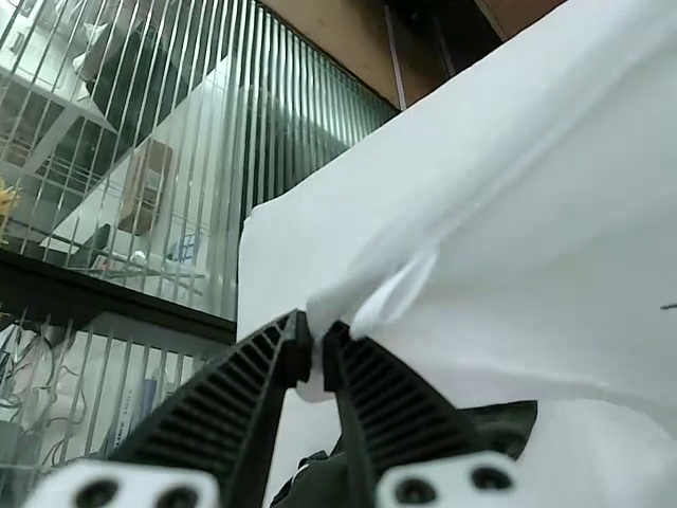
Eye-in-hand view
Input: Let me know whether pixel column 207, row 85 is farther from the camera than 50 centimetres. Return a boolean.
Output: True
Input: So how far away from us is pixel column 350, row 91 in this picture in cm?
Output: 164.4
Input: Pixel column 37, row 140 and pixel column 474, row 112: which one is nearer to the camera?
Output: pixel column 474, row 112
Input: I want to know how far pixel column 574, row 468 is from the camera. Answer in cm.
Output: 32.5
